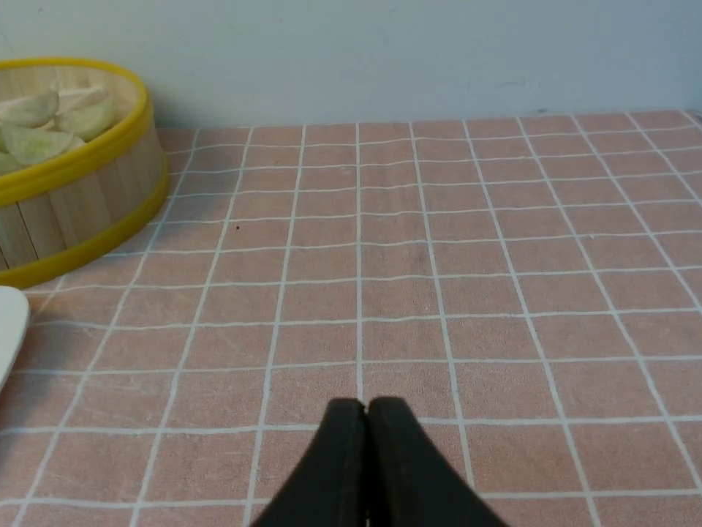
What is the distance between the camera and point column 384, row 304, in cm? 39.1 centimeters from the camera.
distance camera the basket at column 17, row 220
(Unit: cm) It's 40.3 centimeters away.
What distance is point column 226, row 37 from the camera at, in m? About 0.572 meters.
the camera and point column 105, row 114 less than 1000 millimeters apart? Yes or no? yes
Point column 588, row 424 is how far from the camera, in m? Its depth is about 0.308 meters.
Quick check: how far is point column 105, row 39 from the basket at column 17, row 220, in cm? Around 24.0 centimeters.
